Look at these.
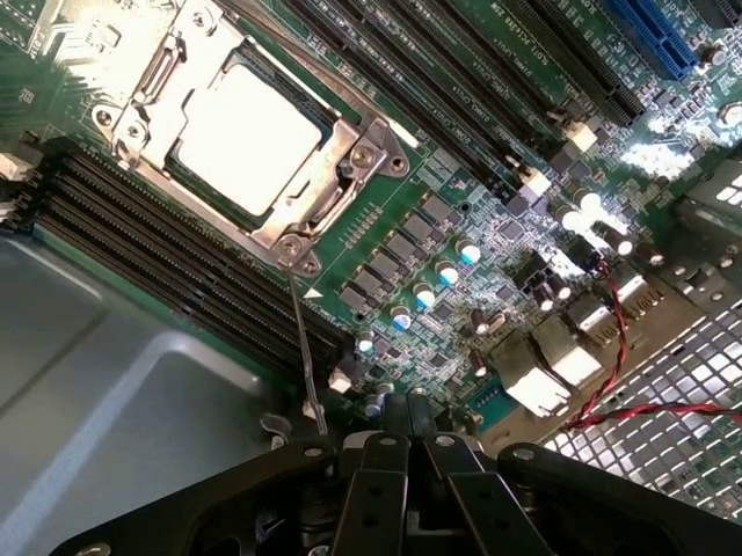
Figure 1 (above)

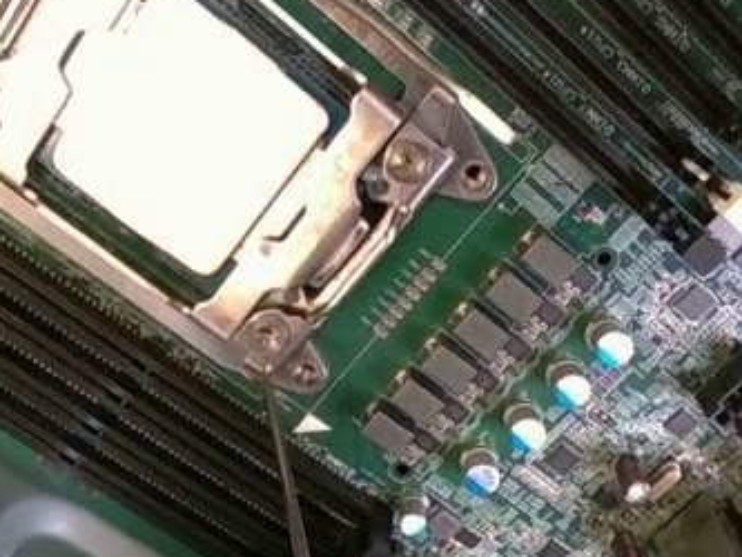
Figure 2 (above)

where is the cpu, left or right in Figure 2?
left
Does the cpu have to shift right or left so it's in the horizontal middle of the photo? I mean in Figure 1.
right
